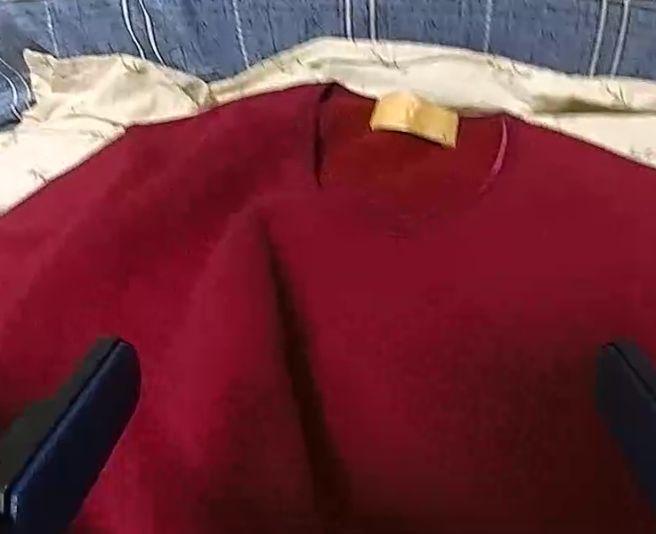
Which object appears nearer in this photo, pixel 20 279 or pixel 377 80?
pixel 20 279

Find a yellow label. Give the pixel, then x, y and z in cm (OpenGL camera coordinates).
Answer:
[412,120], at (4.5, 7.8, -28.4)

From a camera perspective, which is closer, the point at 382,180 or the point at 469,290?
the point at 469,290

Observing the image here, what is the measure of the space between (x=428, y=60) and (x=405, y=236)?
0.429 feet

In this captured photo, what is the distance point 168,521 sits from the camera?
0.160 metres

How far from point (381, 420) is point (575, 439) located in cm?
6.8

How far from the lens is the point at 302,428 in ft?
0.607

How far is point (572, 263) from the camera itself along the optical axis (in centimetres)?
22.2

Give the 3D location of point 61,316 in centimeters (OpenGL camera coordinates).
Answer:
(-11.4, -2.5, -21.7)

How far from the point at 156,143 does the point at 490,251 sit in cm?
18.6

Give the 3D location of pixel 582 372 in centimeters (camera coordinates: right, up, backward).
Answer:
(9.3, -4.2, -18.7)

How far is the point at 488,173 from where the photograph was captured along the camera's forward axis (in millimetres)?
270

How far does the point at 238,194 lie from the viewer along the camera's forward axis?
262mm

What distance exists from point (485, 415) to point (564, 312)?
2.23 inches

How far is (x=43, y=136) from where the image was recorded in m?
0.346

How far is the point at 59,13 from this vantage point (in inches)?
13.44

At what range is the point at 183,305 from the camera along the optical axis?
0.730 feet

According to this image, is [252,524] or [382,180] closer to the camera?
[252,524]
